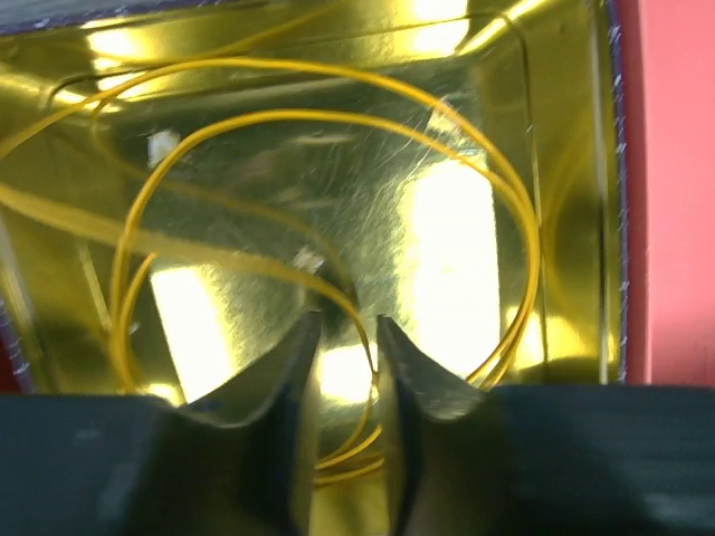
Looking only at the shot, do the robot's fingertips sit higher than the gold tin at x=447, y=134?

no

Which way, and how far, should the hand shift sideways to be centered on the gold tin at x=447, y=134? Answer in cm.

3.7 to the right

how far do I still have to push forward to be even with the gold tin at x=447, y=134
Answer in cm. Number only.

6.1

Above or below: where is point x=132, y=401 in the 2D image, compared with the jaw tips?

below

